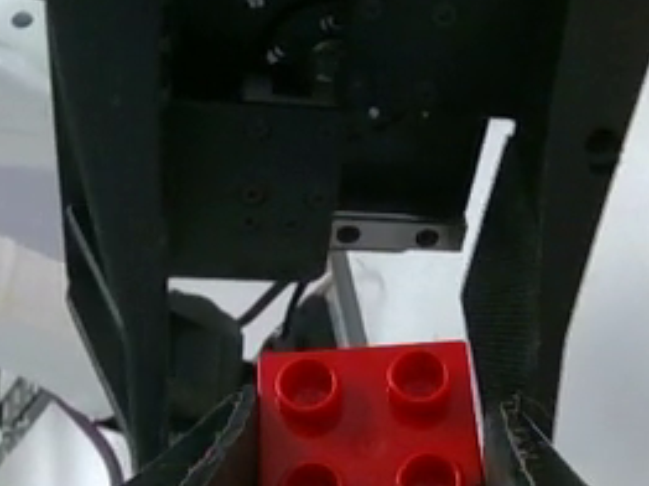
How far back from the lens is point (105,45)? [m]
That's 0.174 metres.

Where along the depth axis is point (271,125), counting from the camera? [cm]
Maybe 20.8 centimetres.

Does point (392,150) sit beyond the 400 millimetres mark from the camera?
Nope

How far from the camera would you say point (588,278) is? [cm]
Point (588,278) sits about 49.6 centimetres away.

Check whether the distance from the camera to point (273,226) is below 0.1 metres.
Nope

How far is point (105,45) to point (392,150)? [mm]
Roughly 78 millimetres.

